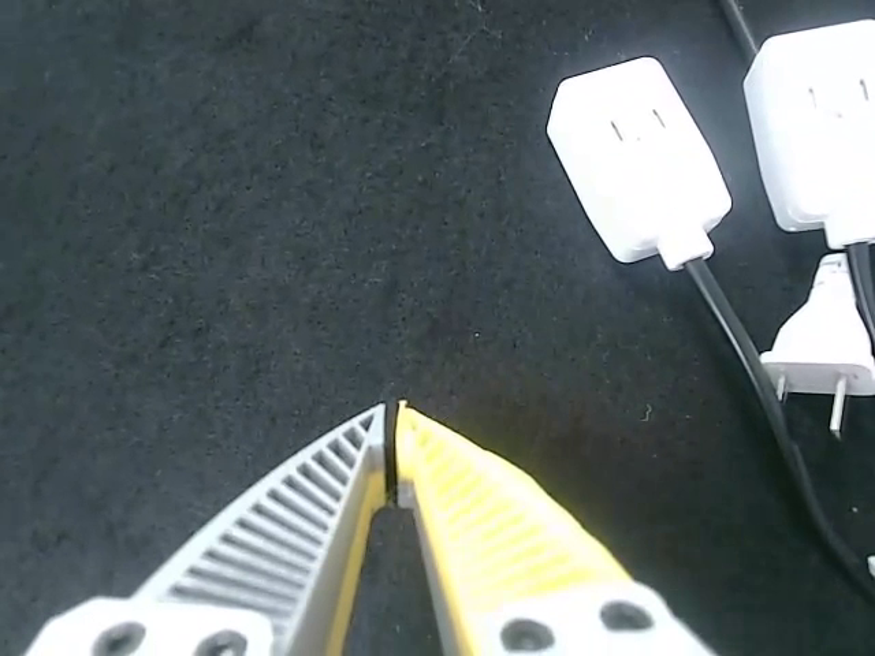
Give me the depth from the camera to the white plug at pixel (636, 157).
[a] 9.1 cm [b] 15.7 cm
[b] 15.7 cm
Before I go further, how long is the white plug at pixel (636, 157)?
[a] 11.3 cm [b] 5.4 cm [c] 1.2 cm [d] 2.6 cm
[b] 5.4 cm
